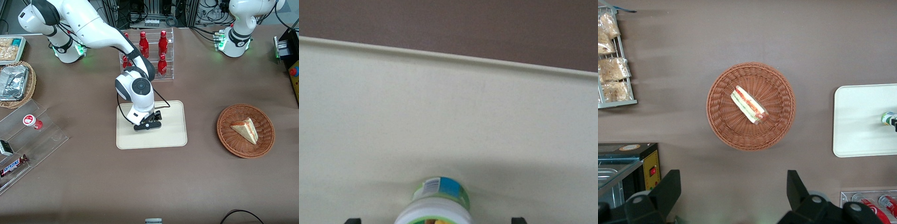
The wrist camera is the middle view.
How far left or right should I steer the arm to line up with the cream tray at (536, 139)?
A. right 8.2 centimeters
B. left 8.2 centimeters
A
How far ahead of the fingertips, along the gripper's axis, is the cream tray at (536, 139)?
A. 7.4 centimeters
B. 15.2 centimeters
A
